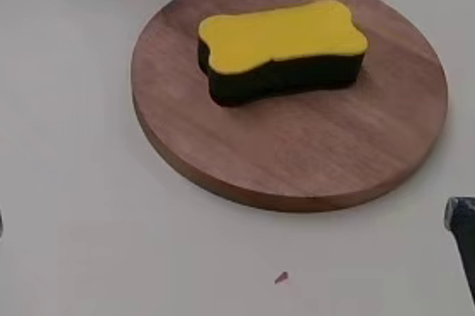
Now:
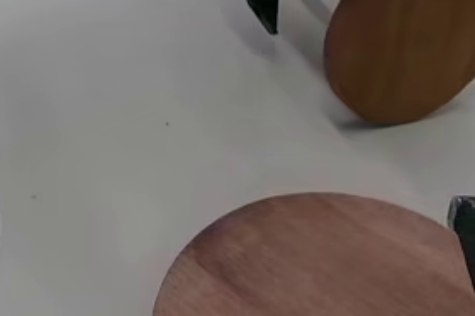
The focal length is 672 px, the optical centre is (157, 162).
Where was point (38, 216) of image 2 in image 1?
[36, 7]
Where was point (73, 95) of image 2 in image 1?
out of view
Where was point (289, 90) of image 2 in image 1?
out of view
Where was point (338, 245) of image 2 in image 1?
[276, 7]
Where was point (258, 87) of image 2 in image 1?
out of view
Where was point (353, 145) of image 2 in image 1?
out of view
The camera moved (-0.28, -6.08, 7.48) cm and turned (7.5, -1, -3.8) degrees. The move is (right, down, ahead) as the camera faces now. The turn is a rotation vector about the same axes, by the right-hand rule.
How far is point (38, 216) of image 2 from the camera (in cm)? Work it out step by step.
Same point in image 1: (36, 7)
Lens distortion: small
Without the rotation = (36, 7) rotated by (-7.5, 1, 3.8) degrees = (58, 91)
Parallax in y = 91 − 216 = -125 px
Pixels from centre = 91 − 162 = -71 px
Depth = (focal length × move down − pixels from centre × move ahead) ÷ parallax = (672 × (-6.08) − (-71) × 7.48) ÷ (-125) = (-4085.76 − (-531.08)) ÷ (-125) = -3554.68 ÷ (-125) = 28.4 cm
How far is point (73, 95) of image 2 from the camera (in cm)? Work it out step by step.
Same point in image 1: out of view, so can't triangulate
Depth by eye ≈ 33.7 cm
